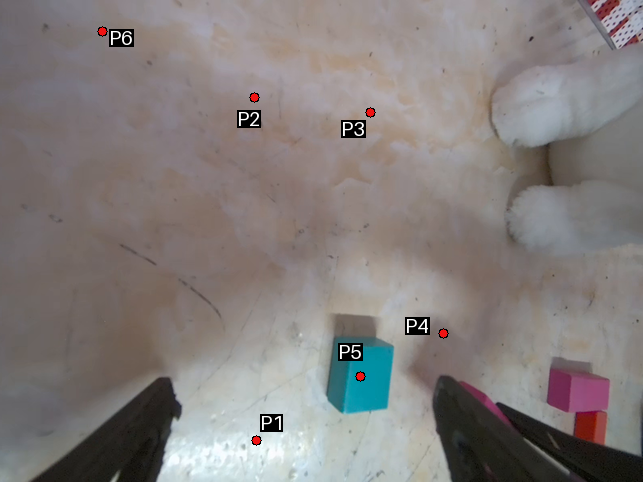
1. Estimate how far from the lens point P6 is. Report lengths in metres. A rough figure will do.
~0.09m.
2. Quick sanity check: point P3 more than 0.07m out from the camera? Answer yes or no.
Yes.
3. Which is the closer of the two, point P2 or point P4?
Point P2.
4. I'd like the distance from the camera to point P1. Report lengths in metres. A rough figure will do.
~0.12m.
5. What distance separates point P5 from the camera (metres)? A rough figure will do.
~0.13m.
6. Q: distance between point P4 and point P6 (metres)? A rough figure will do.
~0.23m.
